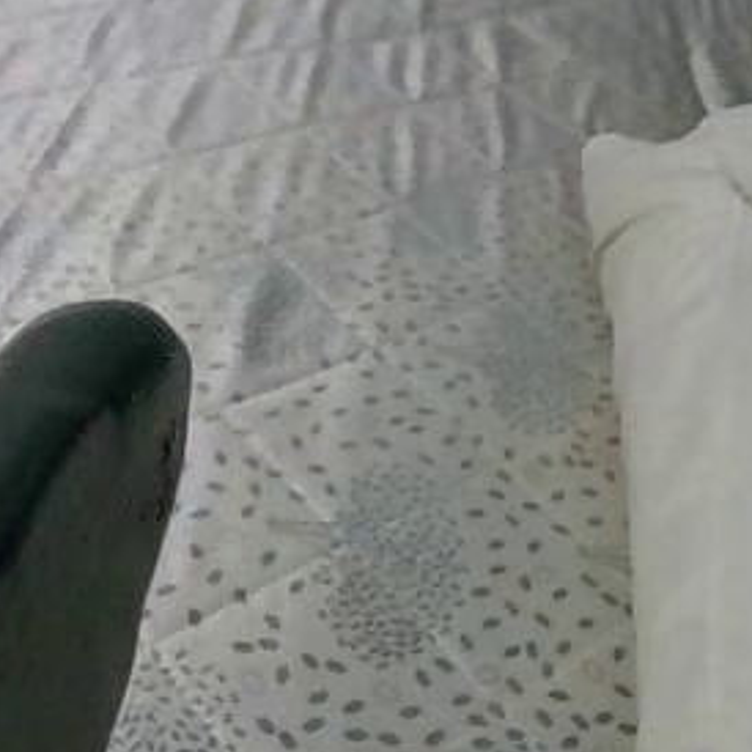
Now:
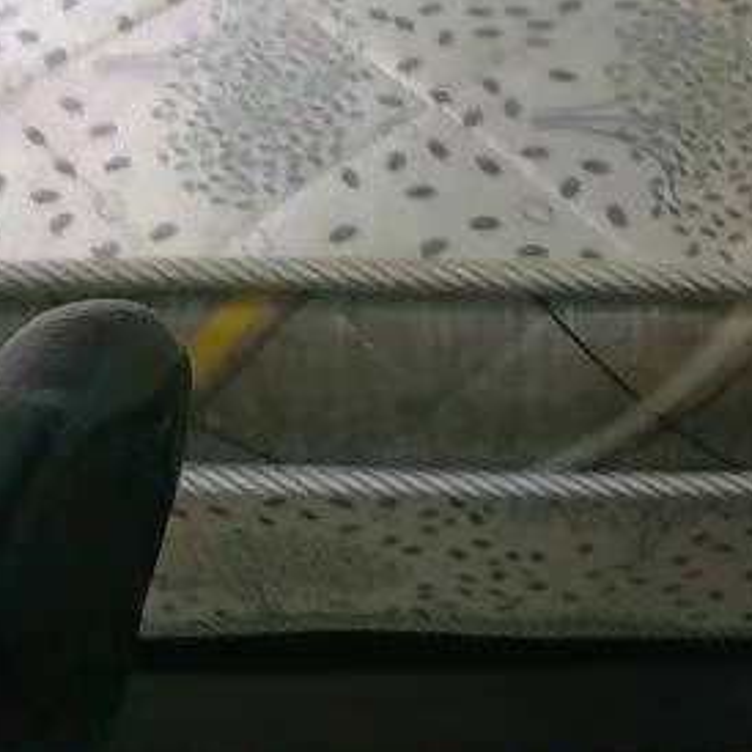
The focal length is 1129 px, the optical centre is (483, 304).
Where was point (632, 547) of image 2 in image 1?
out of view
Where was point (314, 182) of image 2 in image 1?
out of view
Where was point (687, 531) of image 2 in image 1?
out of view
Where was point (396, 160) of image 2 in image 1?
out of view
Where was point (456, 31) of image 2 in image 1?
out of view
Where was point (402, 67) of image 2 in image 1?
out of view
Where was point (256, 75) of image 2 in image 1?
out of view
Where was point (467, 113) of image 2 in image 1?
out of view
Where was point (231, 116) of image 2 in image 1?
out of view
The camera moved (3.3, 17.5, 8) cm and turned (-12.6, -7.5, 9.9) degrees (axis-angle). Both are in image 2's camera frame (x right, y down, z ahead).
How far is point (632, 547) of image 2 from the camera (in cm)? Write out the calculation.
Same point in image 1: out of view, so can't triangulate
Depth ≈ 41.0 cm
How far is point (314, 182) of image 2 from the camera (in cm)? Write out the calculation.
Same point in image 1: out of view, so can't triangulate
Depth ≈ 35.0 cm
